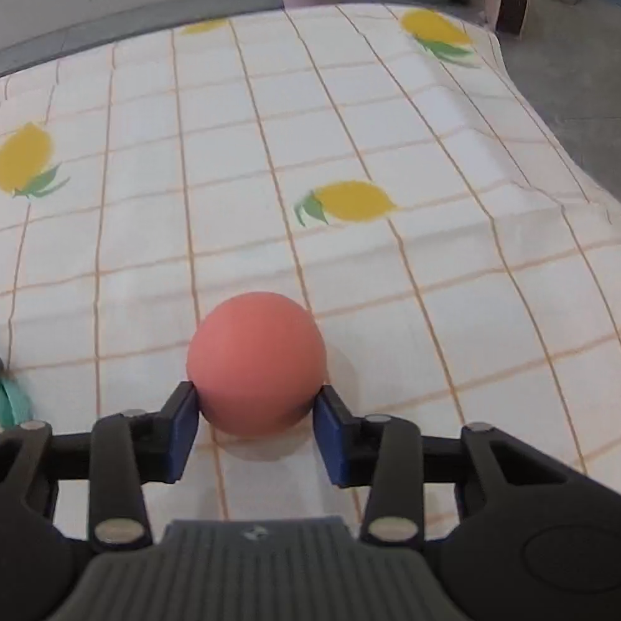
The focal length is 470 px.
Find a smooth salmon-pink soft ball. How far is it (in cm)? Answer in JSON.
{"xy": [256, 361], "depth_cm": 11.5}
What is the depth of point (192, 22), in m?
1.14
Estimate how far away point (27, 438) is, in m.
0.08
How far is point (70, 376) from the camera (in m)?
0.19
